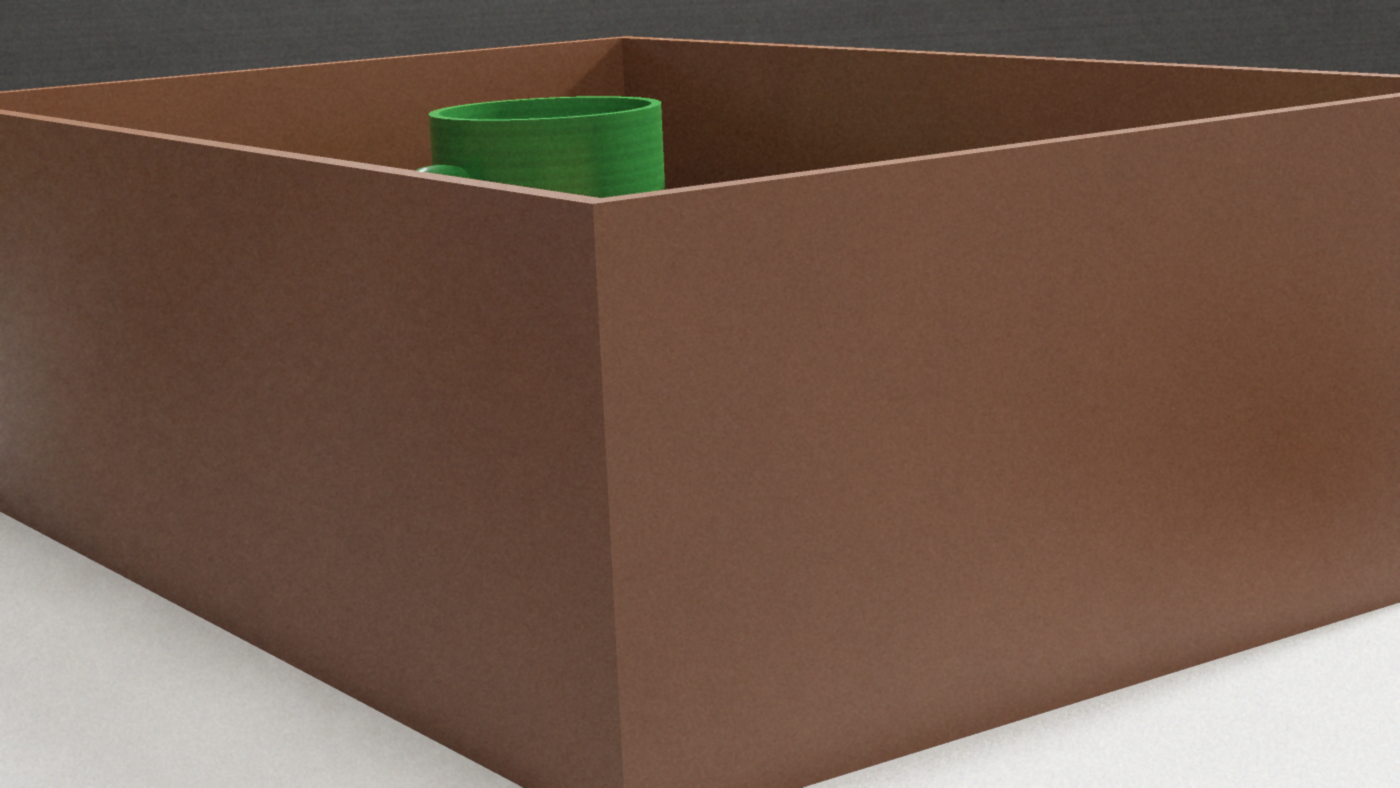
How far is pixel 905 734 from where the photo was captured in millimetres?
493

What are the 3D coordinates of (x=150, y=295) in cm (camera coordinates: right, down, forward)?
(-13.6, -2.4, 60.4)

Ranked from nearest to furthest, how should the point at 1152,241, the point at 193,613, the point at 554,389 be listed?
1. the point at 554,389
2. the point at 1152,241
3. the point at 193,613

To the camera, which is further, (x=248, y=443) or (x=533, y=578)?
(x=248, y=443)

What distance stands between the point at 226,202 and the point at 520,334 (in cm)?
12.9

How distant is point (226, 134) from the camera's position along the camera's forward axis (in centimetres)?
79.2

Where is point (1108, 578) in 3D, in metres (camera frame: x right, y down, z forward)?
(0.087, 0.039, 0.521)

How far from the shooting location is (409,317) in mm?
494

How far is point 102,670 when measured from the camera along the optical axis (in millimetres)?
572

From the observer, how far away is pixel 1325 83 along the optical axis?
24.29 inches

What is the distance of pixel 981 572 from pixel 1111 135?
0.307 ft

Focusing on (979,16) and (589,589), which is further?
(979,16)

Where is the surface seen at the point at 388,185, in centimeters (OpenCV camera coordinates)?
(-6.3, -4.2, 49.3)

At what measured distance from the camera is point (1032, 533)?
1.659 feet

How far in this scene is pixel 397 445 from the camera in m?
0.507

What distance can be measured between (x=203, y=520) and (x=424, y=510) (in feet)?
0.384

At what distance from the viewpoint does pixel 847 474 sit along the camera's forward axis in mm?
474

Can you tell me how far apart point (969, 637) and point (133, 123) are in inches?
15.16

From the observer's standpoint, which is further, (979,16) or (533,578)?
(979,16)

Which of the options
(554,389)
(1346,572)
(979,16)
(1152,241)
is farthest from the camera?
(979,16)

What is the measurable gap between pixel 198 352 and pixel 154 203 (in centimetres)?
3.9

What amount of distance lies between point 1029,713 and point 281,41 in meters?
0.703

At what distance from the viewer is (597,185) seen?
74.1cm
